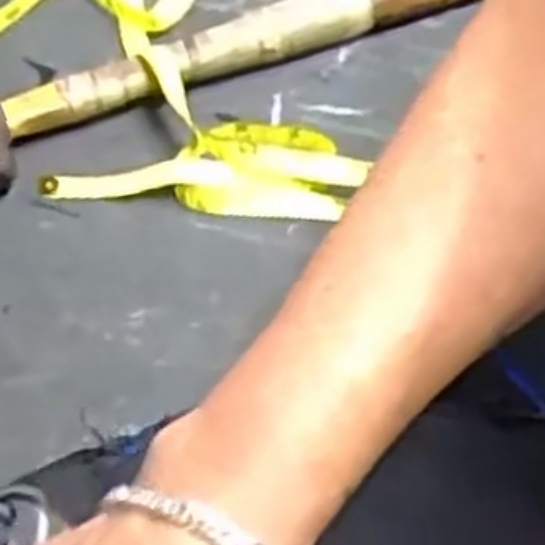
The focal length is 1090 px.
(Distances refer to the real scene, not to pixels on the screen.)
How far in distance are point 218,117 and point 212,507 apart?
0.978ft

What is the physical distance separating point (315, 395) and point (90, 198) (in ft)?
0.784

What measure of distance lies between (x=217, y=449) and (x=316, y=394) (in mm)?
31

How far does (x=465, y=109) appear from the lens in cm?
31.9

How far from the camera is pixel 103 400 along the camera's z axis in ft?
1.392

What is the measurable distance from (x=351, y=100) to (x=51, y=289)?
0.184 meters

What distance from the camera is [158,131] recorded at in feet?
1.739

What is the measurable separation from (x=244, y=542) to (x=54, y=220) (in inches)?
9.85

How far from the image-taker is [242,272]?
1.537ft

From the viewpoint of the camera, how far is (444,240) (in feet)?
0.988

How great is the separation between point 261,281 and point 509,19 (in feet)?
0.577

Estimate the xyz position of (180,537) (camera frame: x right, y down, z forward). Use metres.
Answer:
(-0.024, 0.069, 0.276)

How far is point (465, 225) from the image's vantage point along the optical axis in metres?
0.301

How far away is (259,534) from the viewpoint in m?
0.277

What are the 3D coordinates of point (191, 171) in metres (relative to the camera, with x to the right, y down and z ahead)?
(-0.036, -0.044, 0.496)

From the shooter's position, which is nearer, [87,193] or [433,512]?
[433,512]

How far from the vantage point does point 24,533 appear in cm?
34.8

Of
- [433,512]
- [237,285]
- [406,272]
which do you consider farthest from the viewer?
[237,285]

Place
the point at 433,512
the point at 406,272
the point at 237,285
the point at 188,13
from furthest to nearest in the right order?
the point at 188,13 → the point at 237,285 → the point at 433,512 → the point at 406,272

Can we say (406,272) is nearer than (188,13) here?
Yes

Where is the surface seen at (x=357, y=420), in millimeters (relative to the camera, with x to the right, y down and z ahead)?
(23, 40, 290)

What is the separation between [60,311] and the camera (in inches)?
17.92
